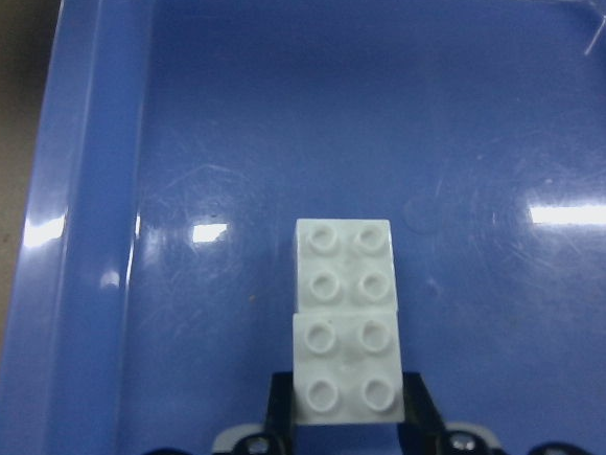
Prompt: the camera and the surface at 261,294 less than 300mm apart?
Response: Yes.

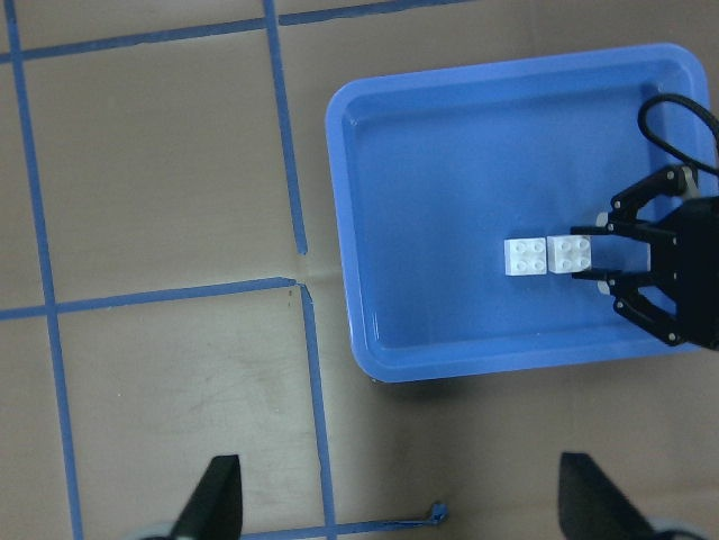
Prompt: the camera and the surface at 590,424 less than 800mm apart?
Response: Yes.

